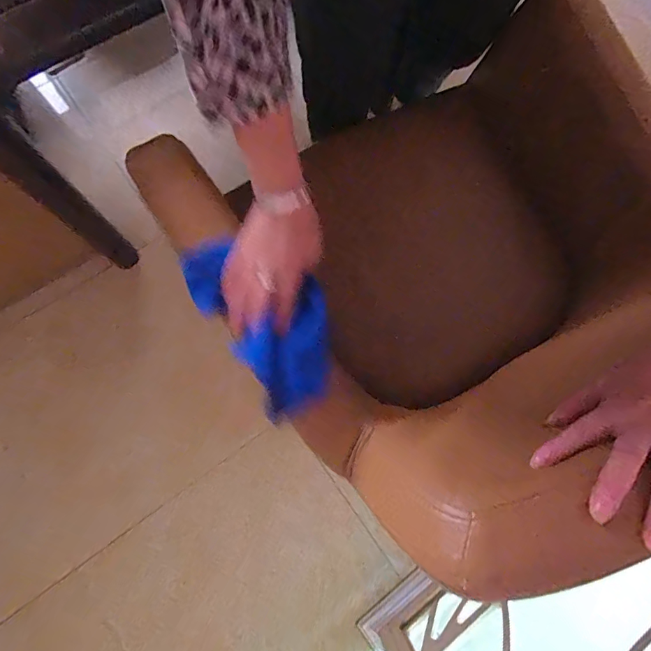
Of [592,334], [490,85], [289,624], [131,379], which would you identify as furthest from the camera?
[131,379]

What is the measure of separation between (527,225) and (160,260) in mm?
941

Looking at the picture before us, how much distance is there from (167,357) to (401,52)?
0.92 m

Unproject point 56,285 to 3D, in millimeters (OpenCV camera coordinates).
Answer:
(-748, -113, 1136)

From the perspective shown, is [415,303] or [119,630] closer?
[415,303]

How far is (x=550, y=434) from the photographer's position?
0.38 m

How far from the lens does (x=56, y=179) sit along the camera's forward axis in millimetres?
1092

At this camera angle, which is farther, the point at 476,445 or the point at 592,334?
the point at 592,334

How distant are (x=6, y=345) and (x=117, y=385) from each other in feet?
0.98

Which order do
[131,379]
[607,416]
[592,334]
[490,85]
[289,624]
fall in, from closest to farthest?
[607,416], [592,334], [490,85], [289,624], [131,379]

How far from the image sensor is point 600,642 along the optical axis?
0.59 meters

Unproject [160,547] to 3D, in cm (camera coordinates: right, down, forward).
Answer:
(-40.2, 53.7, 101.0)

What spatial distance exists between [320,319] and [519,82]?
0.68m

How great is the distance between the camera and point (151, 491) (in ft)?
3.38

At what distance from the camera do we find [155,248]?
1164mm

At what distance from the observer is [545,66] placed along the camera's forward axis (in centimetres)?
73.8

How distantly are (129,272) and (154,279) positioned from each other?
0.225 feet

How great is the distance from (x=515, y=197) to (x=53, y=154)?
1385mm

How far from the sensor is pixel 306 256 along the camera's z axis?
1.460 feet

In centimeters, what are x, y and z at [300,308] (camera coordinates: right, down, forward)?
(-2.7, -1.9, 44.1)

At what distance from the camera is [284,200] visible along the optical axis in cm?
43.8

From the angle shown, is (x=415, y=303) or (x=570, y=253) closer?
(x=570, y=253)

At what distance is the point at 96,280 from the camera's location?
1.13 meters
